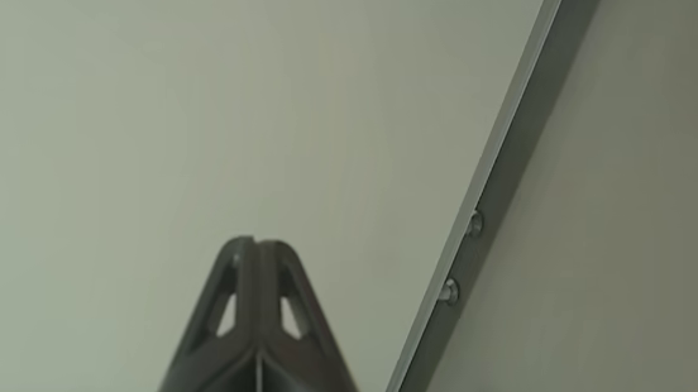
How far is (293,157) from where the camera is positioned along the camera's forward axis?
702 millimetres

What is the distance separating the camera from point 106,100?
60.9 centimetres

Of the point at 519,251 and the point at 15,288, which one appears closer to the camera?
the point at 15,288

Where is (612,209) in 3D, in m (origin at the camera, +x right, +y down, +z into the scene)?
(0.266, 0.014, 0.688)

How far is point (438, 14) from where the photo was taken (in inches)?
26.35

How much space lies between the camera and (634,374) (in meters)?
0.640

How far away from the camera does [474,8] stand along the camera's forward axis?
677 millimetres

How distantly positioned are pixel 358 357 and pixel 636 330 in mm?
367

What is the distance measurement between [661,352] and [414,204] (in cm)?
29.5

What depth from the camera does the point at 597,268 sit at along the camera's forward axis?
0.699 metres

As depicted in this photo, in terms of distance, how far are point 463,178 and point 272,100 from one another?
0.261 m

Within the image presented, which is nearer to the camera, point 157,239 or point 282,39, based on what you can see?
point 282,39

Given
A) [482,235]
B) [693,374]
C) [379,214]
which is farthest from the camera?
[482,235]

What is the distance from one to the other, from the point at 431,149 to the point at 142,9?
0.363m

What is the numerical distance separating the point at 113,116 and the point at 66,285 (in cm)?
22.4

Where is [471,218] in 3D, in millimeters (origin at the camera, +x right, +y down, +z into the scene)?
(161, 31, 877)

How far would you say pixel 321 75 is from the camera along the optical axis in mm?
665

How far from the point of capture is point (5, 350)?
71.0 centimetres

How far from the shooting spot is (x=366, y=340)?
87.4 centimetres

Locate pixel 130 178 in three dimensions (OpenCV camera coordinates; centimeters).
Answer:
(-24.0, -1.9, 65.7)

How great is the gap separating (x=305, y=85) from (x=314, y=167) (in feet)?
0.328

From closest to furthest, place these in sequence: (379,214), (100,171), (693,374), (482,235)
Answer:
(693,374) → (100,171) → (379,214) → (482,235)

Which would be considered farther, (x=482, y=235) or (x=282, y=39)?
(x=482, y=235)
